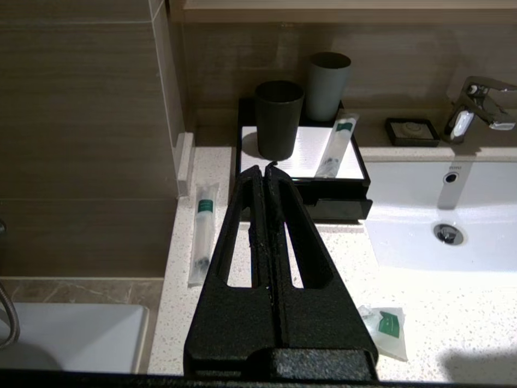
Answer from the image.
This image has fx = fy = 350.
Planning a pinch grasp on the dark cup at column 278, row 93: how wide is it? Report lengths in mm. I'd estimate 65 millimeters.
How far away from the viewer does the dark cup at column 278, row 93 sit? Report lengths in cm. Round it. 56 centimeters, roughly.
